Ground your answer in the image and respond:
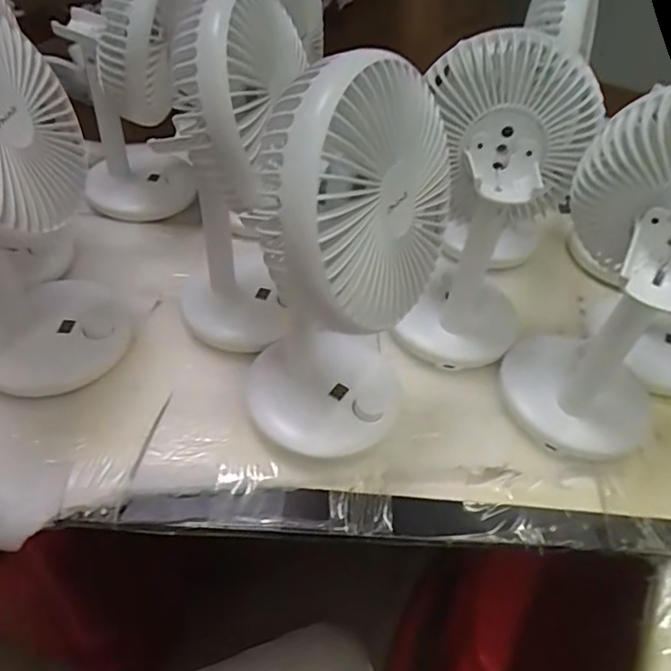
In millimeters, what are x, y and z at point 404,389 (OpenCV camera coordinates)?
(52, 41, 415)

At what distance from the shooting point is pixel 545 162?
37.0 centimetres

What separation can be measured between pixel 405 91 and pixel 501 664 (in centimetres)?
60.6

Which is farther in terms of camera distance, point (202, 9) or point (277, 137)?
point (202, 9)

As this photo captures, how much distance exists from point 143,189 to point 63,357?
21.8cm

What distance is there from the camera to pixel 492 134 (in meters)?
0.359

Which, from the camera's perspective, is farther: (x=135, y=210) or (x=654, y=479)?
(x=135, y=210)

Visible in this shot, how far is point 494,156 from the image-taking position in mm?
368

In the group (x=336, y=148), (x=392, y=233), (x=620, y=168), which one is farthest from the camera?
(x=620, y=168)

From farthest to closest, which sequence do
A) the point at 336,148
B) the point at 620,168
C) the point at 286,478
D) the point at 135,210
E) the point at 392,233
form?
the point at 135,210 > the point at 286,478 > the point at 620,168 > the point at 392,233 > the point at 336,148

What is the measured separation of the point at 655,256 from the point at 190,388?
1.034 ft

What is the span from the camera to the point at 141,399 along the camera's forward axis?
396 mm

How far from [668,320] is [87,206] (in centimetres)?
53.9

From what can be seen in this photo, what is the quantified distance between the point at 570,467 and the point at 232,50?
0.341 metres

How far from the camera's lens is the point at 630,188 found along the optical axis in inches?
11.82

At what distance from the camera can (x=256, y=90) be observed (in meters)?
0.298

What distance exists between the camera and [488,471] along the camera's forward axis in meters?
0.382

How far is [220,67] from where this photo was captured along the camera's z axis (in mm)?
272

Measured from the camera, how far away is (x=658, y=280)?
1.007ft

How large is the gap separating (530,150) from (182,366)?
0.949 ft

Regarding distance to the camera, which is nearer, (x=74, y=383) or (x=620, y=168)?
(x=620, y=168)

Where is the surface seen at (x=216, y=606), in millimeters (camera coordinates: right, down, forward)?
(-150, 344, 699)

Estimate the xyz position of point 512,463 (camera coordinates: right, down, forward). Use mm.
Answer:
(125, 90, 389)
